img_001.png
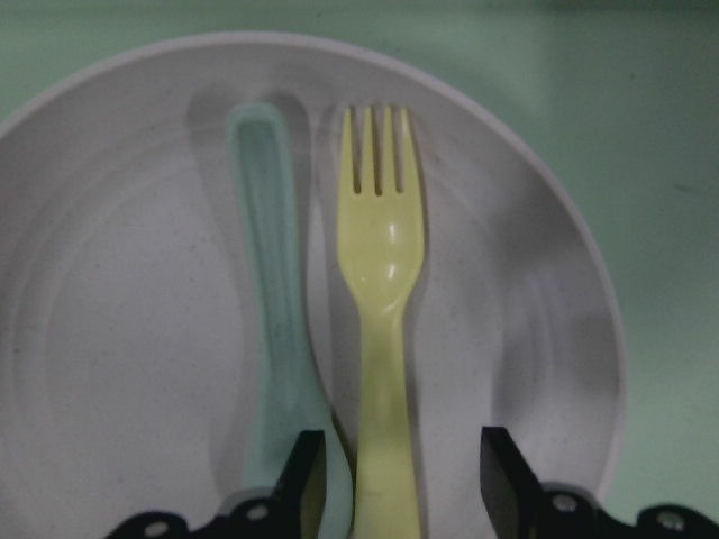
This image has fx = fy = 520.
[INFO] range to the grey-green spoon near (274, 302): 0.161 meters
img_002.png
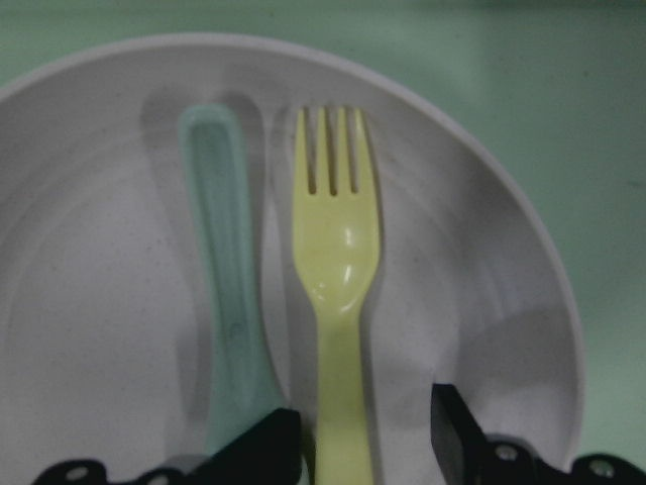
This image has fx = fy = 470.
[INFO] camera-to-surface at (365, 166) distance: 0.135 meters
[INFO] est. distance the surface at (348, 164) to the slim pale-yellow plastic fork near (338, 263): 0.029 meters
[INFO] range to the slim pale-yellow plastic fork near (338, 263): 0.137 meters
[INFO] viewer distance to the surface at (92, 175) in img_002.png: 0.135 meters
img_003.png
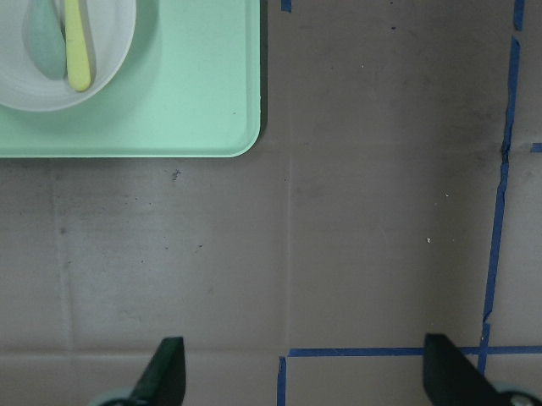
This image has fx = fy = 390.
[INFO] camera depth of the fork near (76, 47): 0.383 meters
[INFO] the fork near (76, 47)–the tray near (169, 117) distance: 0.109 meters
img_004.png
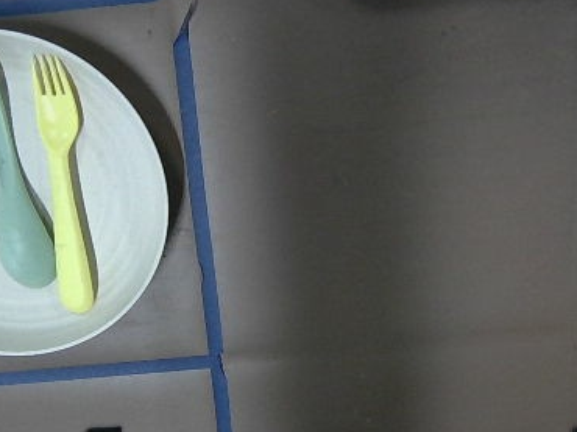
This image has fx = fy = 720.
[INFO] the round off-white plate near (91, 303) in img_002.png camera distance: 0.144 meters
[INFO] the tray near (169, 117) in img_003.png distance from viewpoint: 0.409 meters
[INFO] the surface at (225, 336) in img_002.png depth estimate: 0.146 meters
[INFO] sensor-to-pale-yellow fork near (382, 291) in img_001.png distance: 0.155 meters
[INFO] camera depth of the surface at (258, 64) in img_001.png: 0.135 meters
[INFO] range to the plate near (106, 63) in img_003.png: 0.397 meters
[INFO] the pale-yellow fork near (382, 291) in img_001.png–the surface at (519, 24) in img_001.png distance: 0.089 meters
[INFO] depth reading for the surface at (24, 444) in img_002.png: 0.149 meters
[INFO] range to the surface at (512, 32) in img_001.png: 0.154 meters
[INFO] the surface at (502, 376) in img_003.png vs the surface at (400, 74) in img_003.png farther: The surface at (502, 376) in img_003.png
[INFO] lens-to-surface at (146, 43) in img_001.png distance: 0.149 meters
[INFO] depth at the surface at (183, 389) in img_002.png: 0.152 meters
